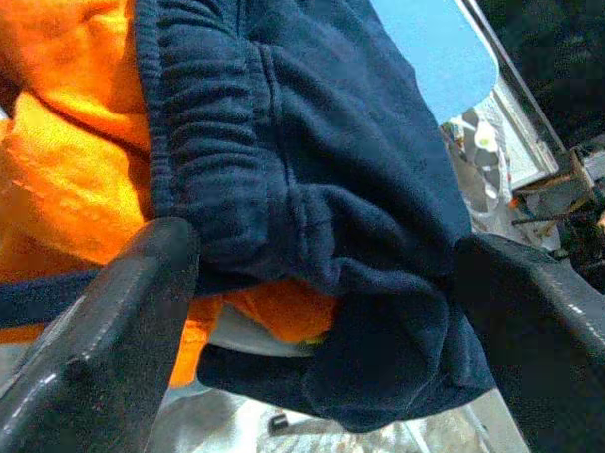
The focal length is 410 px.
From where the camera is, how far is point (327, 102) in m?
0.13

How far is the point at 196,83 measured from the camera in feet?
0.40

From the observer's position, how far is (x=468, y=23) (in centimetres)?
39.5

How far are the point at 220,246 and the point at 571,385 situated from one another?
0.08 metres

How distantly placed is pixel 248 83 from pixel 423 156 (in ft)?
0.29

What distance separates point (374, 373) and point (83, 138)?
121 millimetres

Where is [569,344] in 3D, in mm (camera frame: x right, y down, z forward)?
(41, 18, 62)

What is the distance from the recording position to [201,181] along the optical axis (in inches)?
4.46

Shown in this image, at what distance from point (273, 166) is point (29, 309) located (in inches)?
2.87

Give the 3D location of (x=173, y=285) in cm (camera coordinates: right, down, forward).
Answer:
(-2.6, 1.2, 8.0)

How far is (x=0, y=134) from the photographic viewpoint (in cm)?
10.5

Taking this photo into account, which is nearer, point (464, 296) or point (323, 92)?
point (464, 296)

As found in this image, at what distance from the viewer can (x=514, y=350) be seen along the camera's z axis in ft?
0.25

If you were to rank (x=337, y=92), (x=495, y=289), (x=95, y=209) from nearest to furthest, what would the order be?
(x=495, y=289) → (x=95, y=209) → (x=337, y=92)

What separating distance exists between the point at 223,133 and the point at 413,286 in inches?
2.83

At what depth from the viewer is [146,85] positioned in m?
0.12

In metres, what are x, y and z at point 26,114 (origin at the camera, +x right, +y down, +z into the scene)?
(-0.077, -0.031, 0.110)

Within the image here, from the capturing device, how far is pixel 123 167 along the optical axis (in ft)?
0.39

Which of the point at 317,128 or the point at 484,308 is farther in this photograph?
the point at 317,128

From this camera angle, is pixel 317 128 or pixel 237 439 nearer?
pixel 317 128

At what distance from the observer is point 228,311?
0.475 feet

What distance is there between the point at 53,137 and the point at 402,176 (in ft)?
0.33

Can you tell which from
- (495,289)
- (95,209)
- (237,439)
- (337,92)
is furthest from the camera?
(237,439)
